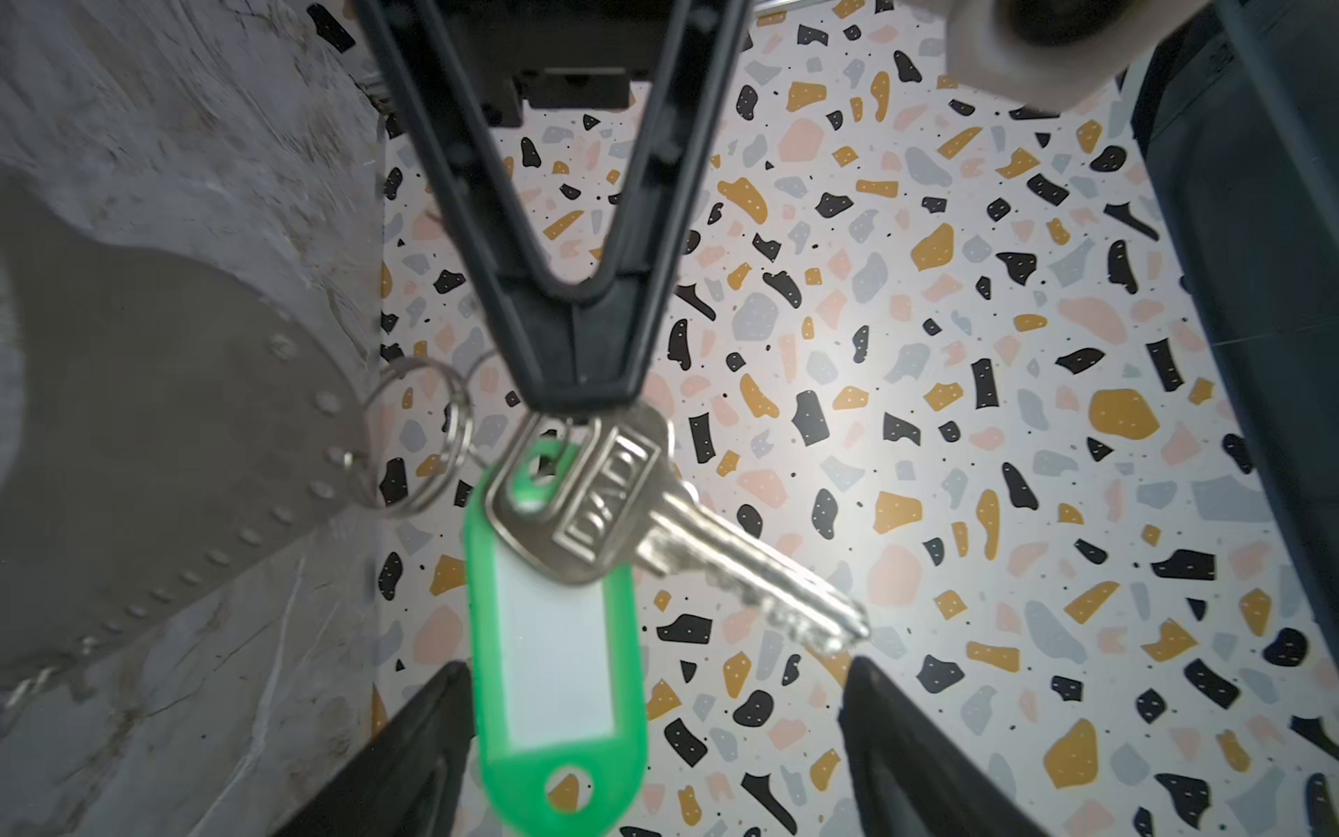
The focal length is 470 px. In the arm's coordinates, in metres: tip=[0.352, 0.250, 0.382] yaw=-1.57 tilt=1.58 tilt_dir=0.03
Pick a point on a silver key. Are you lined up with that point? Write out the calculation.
Silver key: pixel (616, 492)
Where the gripper would land if lowered vertically: left of the image
Offset right in the image ≈ -0.049 m (measured parallel to the ground, though from here the point appears right of the landing spot)
Offset up in the image ≈ -0.010 m
Image right, in the arm's axes = (cos(yaw), sin(yaw)) = (cos(-1.57), sin(-1.57)) = (0.001, -1.000)
Image up, in the arm's axes = (-sin(yaw), cos(yaw)) = (1.000, 0.001)
Move = offset right * image right + offset up * image up = -0.049 * (0.001, -1.000) + (-0.010) * (1.000, 0.001) = (-0.010, 0.049) m
Target = tip + move = (0.352, 0.250) + (-0.010, 0.049) = (0.342, 0.299) m
Length of the move = sqrt((-0.010)^2 + 0.049^2) = 0.050 m
Lined up (within 0.02 m)? 0.050 >= 0.02, so no
